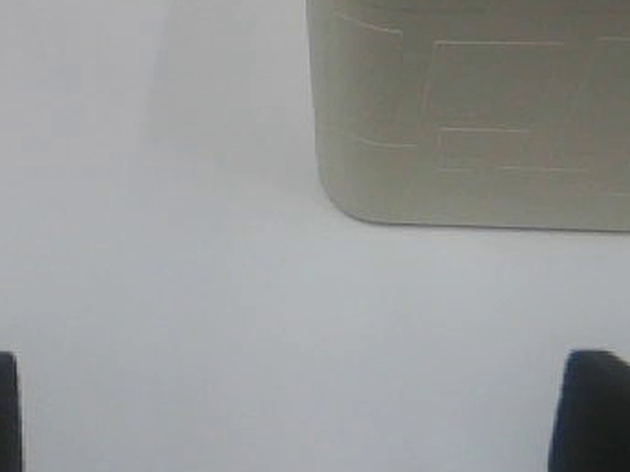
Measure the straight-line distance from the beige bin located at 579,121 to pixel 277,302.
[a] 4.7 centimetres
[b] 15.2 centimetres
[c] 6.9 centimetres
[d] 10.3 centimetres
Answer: [b] 15.2 centimetres
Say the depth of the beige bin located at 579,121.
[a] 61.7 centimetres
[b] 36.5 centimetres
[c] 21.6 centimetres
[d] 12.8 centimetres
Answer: [b] 36.5 centimetres
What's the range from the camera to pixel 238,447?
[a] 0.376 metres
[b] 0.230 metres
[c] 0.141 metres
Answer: [a] 0.376 metres
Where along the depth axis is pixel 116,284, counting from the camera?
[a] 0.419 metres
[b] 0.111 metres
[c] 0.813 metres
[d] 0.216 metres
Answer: [a] 0.419 metres
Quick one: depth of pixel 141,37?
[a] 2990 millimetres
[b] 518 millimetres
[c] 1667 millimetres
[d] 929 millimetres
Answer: [b] 518 millimetres
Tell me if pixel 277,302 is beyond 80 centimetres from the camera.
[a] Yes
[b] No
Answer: [b] No
